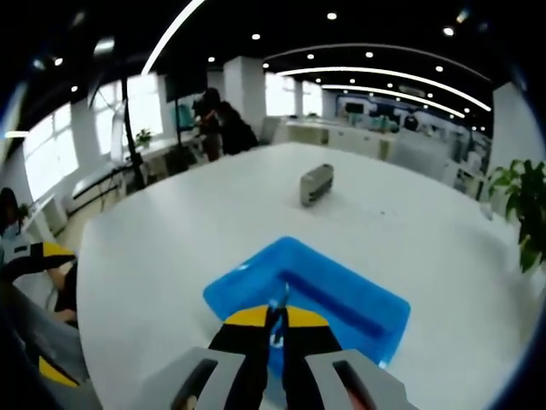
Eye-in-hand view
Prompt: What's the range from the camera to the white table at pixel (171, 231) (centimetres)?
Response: 32.3 centimetres.

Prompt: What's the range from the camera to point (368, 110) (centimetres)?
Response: 360.4 centimetres.

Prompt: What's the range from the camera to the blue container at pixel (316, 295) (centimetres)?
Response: 20.1 centimetres.

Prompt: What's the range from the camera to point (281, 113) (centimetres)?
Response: 441.9 centimetres.

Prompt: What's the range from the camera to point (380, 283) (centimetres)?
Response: 21.2 centimetres.

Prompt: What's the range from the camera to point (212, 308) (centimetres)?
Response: 14.0 centimetres.

